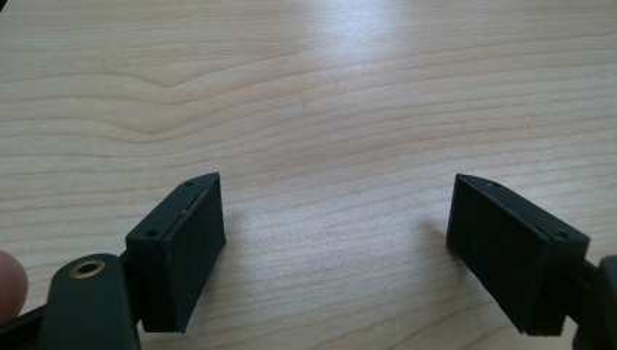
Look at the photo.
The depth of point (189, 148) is 12.0 centimeters.
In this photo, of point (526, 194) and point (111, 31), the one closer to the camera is point (526, 194).
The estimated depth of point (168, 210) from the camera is 7.0 centimeters.
